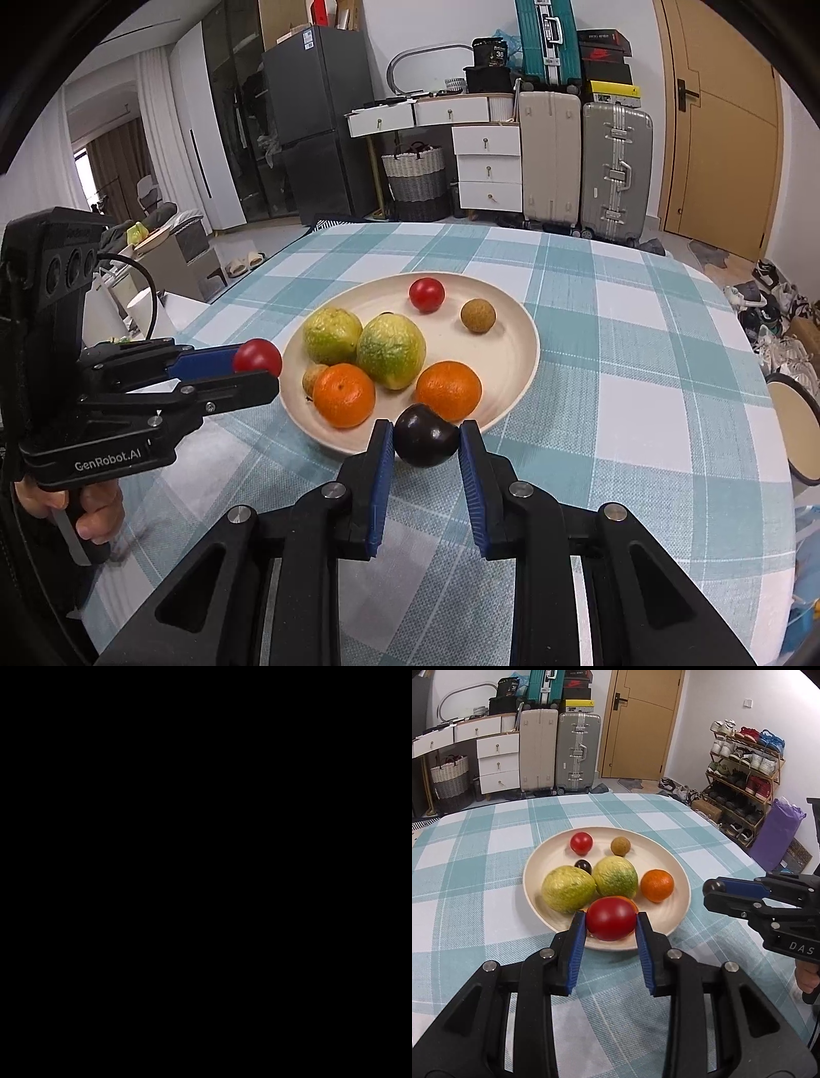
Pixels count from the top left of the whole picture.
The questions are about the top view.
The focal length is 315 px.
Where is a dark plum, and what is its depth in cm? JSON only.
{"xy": [426, 440], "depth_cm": 11.9}
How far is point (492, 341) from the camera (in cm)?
26.1
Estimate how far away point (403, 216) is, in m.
1.899
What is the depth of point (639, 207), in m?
1.223
